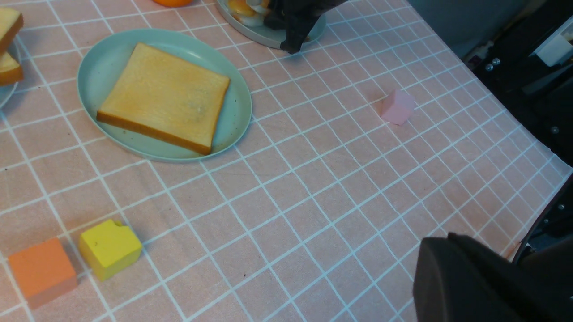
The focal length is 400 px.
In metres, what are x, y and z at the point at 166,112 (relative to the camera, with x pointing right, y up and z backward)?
(-0.131, 0.058, -0.434)

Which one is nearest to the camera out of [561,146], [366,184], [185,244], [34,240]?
[34,240]

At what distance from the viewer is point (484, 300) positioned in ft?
0.286

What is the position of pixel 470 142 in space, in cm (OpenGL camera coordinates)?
(29.4, 3.8, -65.9)

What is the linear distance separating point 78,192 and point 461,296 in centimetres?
36.7

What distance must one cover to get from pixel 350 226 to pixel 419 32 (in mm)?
486

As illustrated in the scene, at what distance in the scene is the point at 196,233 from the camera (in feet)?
1.301

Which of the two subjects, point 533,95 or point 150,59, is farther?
point 533,95

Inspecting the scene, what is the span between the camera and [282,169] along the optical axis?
480mm

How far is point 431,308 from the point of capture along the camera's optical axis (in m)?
0.101

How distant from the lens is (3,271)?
1.046ft

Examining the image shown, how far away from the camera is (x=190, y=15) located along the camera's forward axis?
559 millimetres

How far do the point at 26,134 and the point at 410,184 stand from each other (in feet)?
1.478

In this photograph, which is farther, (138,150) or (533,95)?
(533,95)

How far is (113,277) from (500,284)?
1.083 feet

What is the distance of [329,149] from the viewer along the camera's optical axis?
1.733 feet

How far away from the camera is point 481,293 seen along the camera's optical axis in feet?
0.293

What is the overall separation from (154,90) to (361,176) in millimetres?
272

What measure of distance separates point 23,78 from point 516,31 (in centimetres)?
86.2

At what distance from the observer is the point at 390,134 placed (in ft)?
1.940

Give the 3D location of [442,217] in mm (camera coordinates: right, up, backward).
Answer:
(206, -69, -545)

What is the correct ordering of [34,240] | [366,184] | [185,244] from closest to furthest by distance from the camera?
[34,240] < [185,244] < [366,184]

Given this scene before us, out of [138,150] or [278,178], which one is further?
[278,178]
